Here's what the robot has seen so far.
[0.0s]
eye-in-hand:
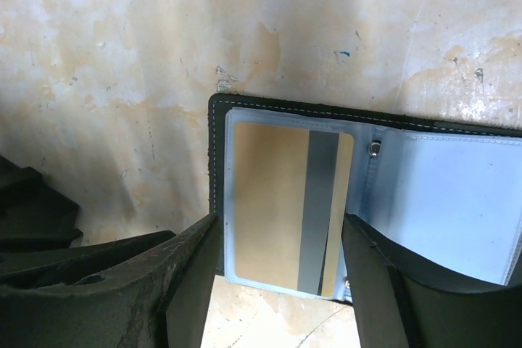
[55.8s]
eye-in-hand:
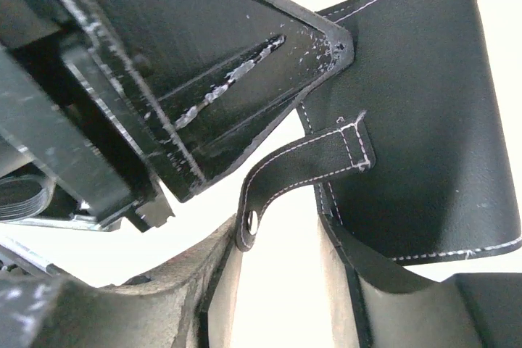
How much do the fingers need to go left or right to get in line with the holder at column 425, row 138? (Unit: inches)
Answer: My estimate is 2.2 inches right.
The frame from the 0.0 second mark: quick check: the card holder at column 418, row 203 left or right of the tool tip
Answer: Right!
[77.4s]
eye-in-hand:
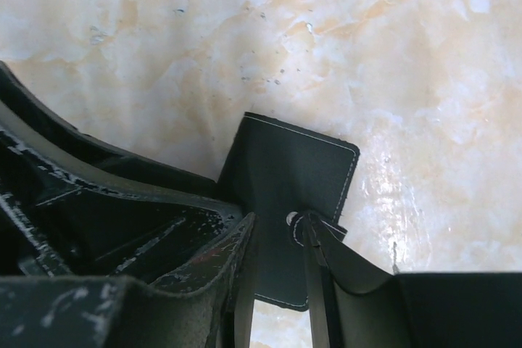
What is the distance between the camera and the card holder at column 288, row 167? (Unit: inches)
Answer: It's about 7.3 inches away.
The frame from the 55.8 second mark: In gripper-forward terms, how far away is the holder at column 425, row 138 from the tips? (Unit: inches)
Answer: That'd be 0.3 inches.
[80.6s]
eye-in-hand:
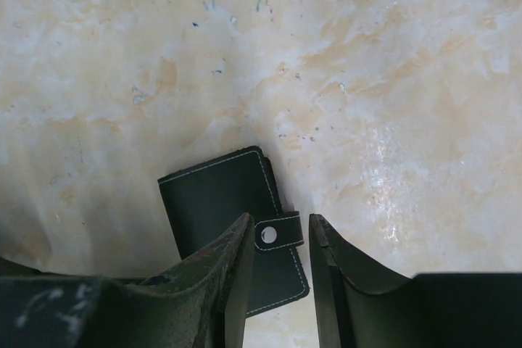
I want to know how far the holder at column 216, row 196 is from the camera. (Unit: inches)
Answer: It's roughly 8.0 inches from the lens.
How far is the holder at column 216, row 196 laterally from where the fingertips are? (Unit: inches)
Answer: 1.7 inches left, roughly.
